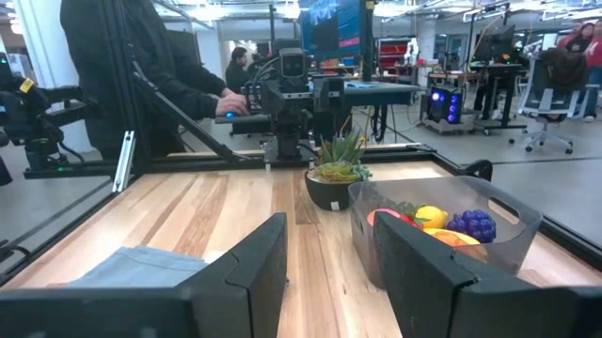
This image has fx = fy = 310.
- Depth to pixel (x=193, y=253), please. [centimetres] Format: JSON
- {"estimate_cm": 42.6}
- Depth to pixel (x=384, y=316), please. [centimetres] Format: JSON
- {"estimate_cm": 30.9}
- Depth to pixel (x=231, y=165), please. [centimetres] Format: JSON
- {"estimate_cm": 75.4}
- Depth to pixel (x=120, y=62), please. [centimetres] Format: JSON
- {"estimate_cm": 66.2}
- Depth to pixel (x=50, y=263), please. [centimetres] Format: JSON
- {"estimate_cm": 40.9}
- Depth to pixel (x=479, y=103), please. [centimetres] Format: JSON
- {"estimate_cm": 475.5}
